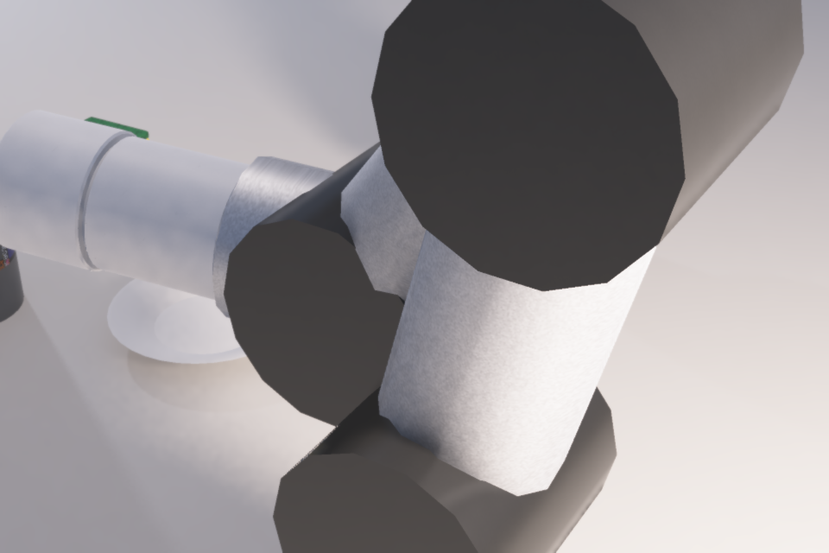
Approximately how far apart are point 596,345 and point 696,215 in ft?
2.121

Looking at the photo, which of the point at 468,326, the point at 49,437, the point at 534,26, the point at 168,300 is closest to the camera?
the point at 534,26

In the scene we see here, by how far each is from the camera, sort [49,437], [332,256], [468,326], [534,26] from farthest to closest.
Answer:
[49,437]
[332,256]
[468,326]
[534,26]

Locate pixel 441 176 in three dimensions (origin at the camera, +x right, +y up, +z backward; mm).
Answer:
(9, 31, -402)

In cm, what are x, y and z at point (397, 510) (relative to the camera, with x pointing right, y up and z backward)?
(-0.6, -8.8, -48.4)

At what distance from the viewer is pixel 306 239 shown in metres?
0.538

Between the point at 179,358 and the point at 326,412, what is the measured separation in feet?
1.014

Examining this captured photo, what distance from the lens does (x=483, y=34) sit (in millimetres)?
371

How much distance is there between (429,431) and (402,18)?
16.7 centimetres

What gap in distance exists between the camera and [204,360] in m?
0.858

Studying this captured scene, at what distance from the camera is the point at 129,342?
2.882ft

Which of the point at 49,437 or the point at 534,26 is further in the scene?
the point at 49,437

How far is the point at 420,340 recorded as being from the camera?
46.9cm

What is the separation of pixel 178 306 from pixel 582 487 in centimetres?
47.7

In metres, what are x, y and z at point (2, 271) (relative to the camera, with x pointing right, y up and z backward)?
(-0.294, 0.003, -0.916)

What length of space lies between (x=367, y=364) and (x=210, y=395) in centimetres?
32.7

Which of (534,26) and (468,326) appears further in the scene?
(468,326)

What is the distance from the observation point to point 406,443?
0.488m

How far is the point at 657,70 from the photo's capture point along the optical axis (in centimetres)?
34.7

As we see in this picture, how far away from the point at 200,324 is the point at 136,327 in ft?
0.148

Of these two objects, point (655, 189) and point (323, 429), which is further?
point (323, 429)

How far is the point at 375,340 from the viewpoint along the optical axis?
0.543m

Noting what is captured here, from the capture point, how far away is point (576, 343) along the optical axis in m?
0.446
